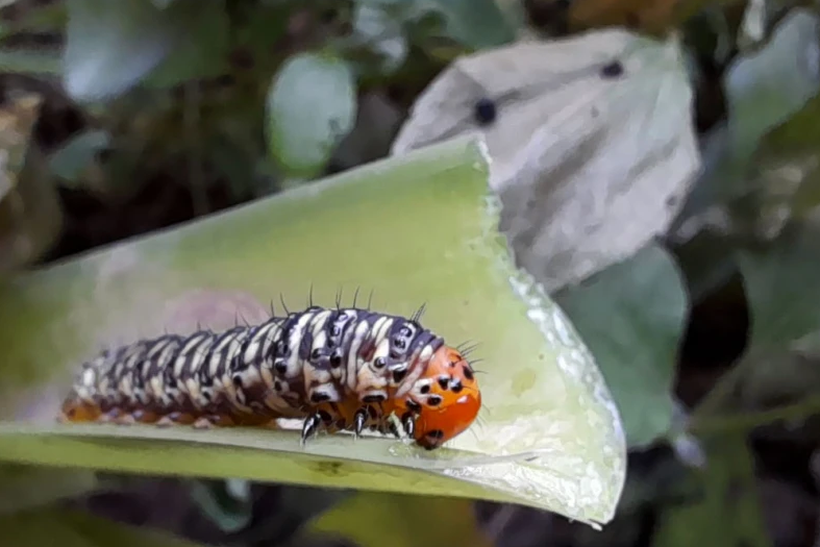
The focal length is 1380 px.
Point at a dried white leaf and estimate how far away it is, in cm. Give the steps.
Location: (573, 144)
Endpoints: (427, 86), (686, 189)
Size in the image = √((686 − 427)² + (189 − 86)²) = 279 px
Actual size ≈ 2.9 cm
Distance = focal length × actual size / size in the image = 1380 × 2.9 / 279 = 14.3 cm
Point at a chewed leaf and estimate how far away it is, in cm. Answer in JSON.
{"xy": [231, 284], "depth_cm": 12.7}
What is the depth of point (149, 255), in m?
0.130
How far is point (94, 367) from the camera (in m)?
0.128
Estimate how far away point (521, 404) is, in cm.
11.0
